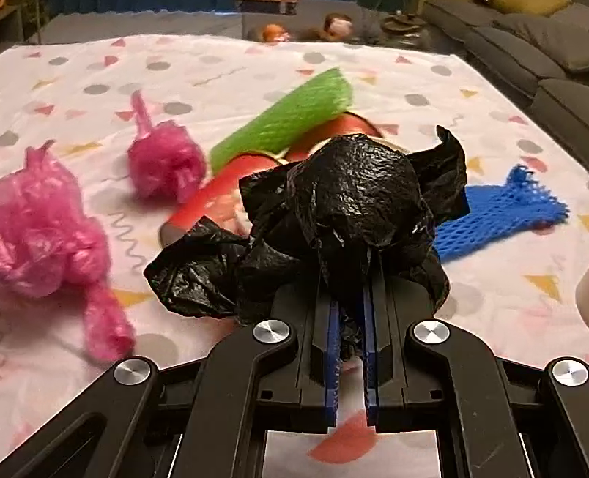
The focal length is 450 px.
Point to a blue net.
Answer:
(502, 217)

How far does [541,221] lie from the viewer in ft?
1.15

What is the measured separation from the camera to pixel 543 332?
266 mm

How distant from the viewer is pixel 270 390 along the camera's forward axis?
0.08 meters

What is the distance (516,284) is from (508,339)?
5.4 centimetres

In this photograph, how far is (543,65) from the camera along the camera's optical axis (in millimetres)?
1529

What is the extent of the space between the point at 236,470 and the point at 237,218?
0.699 ft

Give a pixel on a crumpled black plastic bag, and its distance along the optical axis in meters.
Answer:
(348,213), 0.095 meters

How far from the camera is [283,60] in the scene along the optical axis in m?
0.59

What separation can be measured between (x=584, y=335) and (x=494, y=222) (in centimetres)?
12.4

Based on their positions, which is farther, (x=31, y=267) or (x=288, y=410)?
(x=31, y=267)

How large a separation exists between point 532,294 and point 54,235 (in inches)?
12.51

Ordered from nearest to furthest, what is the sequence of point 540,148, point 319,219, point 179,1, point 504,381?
point 504,381
point 319,219
point 540,148
point 179,1

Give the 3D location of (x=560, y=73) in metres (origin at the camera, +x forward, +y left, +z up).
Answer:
(1.484, -1.074, 0.631)

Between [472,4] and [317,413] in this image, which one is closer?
[317,413]

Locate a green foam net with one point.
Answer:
[282,118]

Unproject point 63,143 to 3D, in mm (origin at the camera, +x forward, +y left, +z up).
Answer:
(393, 231, 81)

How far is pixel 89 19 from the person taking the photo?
105.55 inches

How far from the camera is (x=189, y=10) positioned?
9.585ft

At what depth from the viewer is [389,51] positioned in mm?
663
